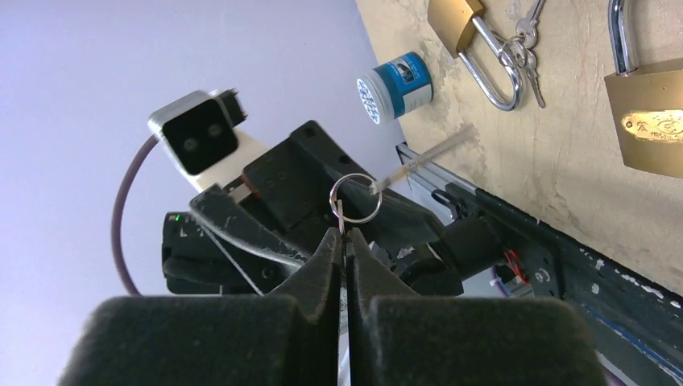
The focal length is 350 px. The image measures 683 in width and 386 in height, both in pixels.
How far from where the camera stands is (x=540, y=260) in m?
0.32

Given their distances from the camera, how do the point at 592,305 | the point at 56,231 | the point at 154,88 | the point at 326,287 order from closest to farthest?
the point at 326,287
the point at 592,305
the point at 154,88
the point at 56,231

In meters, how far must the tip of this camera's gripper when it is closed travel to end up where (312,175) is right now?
0.09

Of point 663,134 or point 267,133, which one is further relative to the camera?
point 267,133

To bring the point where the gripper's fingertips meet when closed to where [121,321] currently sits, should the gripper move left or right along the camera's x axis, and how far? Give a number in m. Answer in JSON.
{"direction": "left", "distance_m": 0.020}

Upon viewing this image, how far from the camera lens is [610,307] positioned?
0.890ft

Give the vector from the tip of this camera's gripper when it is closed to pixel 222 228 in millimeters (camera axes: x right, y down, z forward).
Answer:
(-68, 2, 44)

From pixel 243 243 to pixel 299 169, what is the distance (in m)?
0.07

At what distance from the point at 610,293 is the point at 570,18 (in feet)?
0.66

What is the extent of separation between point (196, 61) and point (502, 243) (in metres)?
0.50

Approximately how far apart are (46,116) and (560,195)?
2.195 ft

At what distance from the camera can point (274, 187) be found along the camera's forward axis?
0.739 ft

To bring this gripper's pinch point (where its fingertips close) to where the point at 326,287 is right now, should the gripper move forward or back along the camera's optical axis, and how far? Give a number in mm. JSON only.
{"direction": "back", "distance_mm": 66}

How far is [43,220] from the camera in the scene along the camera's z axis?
0.56m

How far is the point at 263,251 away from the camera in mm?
184

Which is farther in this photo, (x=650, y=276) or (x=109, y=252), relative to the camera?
(x=109, y=252)

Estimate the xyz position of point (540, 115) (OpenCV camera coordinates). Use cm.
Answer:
(13.9, -6.0, 25.1)

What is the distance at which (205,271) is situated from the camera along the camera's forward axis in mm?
279

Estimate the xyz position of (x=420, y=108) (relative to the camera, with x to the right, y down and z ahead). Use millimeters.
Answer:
(97, -121, 470)

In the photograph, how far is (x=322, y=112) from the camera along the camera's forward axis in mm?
599

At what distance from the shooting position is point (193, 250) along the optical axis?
0.886ft

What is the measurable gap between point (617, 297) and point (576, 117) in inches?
5.64

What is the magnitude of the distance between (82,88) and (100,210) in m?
0.20

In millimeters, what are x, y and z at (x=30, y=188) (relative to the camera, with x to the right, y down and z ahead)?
(-497, -16, 541)

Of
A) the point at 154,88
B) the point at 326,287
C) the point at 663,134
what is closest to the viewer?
the point at 326,287

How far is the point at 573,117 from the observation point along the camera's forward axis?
0.22 m

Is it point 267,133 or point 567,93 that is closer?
point 567,93
